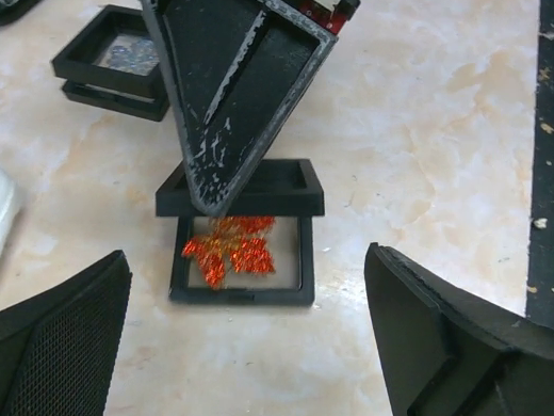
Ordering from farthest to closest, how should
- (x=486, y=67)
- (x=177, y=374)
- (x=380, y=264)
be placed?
(x=486, y=67), (x=177, y=374), (x=380, y=264)

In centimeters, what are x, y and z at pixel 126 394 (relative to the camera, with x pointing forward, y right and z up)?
(20.8, -6.9, -8.5)

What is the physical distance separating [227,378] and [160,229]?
8.5 centimetres

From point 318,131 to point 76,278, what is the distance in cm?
18.9

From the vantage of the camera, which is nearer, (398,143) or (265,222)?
(265,222)

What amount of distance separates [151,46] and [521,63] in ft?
0.777

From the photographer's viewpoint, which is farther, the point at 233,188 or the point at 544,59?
the point at 544,59

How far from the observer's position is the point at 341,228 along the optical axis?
0.246 meters

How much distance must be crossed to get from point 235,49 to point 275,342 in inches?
5.26

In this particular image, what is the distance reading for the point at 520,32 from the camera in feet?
1.018

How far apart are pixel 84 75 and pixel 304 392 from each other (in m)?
0.212

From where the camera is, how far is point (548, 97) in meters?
0.304

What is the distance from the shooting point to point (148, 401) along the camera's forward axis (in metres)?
0.206

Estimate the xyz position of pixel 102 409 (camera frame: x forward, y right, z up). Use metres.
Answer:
(0.118, -0.046, -0.053)

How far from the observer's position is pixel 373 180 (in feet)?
0.850

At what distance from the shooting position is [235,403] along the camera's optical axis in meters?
0.206

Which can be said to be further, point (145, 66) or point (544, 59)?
point (544, 59)

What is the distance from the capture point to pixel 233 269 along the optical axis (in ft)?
0.749

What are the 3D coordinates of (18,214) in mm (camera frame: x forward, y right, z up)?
(251, -146, -4)

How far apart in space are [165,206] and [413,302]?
0.359ft

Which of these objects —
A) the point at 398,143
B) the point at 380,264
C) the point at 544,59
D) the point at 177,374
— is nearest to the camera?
the point at 380,264

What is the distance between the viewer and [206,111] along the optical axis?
0.543 feet

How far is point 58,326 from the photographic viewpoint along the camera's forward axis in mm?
89
